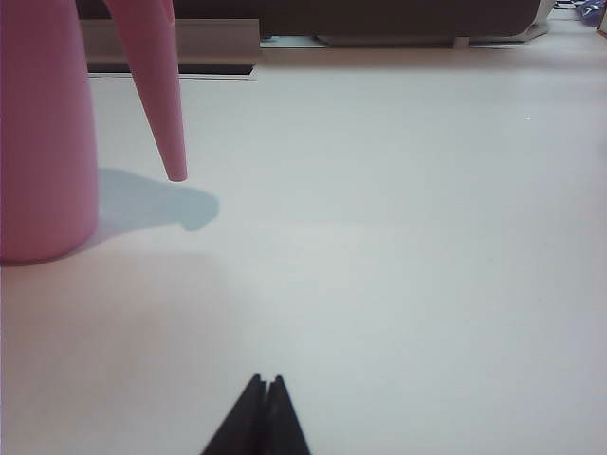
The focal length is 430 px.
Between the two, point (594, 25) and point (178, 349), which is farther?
point (594, 25)

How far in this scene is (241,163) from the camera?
1.401ft

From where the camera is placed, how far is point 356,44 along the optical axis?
737 millimetres

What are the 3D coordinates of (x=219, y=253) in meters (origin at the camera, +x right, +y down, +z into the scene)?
(-0.066, 0.020, 0.319)

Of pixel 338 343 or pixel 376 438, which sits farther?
pixel 338 343

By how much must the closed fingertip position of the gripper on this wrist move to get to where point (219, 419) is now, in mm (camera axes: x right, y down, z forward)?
(-36, 60, 122)

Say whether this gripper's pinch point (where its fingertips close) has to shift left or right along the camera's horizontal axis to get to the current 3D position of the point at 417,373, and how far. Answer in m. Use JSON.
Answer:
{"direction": "right", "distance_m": 0.069}

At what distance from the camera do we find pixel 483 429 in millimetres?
212

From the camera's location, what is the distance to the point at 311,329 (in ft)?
0.86

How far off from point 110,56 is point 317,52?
0.33m

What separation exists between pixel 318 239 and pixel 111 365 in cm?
16.2

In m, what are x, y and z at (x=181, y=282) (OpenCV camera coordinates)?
(-0.087, 0.039, 0.295)

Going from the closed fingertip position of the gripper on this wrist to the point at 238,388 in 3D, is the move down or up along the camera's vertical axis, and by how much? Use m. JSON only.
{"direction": "down", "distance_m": 0.050}

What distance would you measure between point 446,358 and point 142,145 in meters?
0.37

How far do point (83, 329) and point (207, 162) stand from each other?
0.687 ft

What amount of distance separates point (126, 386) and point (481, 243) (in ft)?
0.84

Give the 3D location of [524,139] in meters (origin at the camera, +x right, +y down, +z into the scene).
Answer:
(0.228, -0.091, 0.459)

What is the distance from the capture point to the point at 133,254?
12.59 inches

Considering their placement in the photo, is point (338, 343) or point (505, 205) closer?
point (338, 343)

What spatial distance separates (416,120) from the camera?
1.641ft

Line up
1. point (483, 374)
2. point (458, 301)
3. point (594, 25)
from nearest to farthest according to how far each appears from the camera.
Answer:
point (483, 374), point (458, 301), point (594, 25)

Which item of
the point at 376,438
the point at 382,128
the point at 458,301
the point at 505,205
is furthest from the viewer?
the point at 382,128

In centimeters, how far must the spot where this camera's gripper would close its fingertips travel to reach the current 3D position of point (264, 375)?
14.9

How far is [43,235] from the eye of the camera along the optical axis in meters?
0.30

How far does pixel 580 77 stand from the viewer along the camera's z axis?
0.61 m

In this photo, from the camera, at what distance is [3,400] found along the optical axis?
0.745 feet
